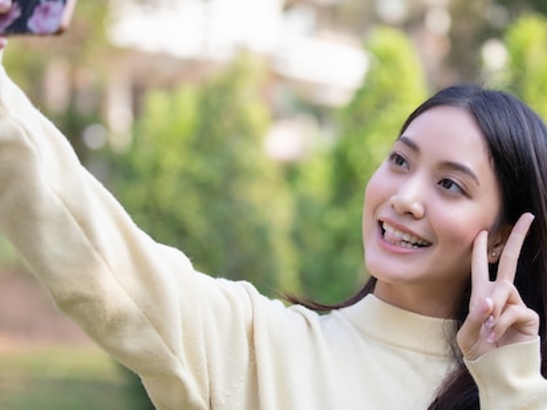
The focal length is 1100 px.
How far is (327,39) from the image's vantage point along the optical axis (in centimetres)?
3293

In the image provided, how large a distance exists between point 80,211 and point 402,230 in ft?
1.95

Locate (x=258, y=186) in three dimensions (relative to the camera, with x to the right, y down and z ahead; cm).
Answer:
(-10, -13, 739)

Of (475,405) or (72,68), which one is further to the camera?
(72,68)

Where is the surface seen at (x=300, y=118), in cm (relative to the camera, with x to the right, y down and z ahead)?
(75, -238, 3019)

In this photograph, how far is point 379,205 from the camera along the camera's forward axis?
2.01 metres

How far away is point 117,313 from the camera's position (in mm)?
1744

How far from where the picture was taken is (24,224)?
1.65 meters

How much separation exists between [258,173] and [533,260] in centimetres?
533

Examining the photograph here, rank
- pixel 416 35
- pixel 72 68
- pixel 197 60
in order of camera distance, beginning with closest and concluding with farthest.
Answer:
1. pixel 72 68
2. pixel 197 60
3. pixel 416 35

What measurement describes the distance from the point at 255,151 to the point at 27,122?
578cm

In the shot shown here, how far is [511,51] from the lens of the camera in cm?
584

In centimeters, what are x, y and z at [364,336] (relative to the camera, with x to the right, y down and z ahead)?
(17, 25, 208)

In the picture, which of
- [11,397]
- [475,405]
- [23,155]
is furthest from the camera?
[11,397]

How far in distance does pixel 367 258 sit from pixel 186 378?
1.31 feet

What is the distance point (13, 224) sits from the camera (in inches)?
65.1

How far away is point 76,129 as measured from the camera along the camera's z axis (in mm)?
16304

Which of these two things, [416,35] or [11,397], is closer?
[11,397]

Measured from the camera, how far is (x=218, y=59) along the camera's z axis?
82.2 feet

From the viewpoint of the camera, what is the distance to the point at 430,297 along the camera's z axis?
2.08m

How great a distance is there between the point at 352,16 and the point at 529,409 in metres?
31.2

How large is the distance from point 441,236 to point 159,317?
53 centimetres

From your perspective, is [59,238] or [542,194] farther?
[542,194]
